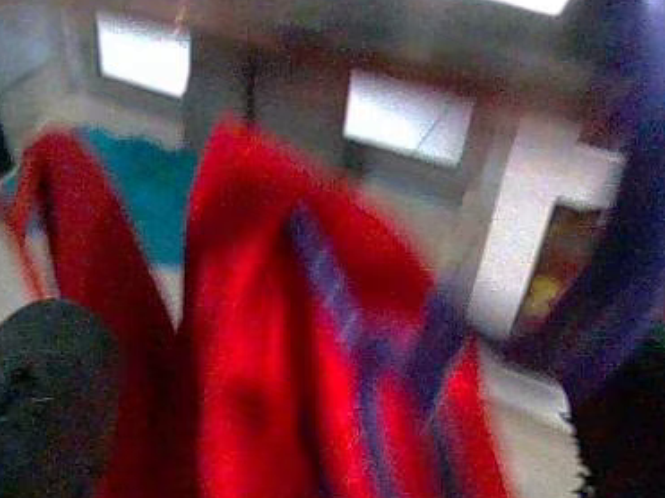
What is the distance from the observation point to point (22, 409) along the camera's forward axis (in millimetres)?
70

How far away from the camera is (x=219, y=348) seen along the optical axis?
0.567 feet

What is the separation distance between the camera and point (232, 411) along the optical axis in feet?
0.54

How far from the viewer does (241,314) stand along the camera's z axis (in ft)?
0.57

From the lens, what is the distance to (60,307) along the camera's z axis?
0.305ft

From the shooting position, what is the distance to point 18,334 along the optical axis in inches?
3.27

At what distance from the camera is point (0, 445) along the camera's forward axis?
65 millimetres

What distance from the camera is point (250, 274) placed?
0.588 ft
